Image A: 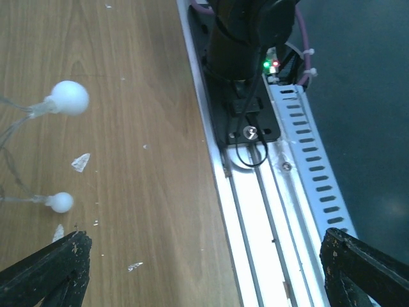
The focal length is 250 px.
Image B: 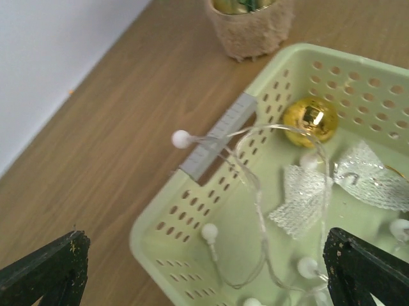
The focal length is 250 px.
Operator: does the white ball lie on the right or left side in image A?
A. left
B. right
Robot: A.
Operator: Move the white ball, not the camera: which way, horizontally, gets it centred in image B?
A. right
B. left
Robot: B.
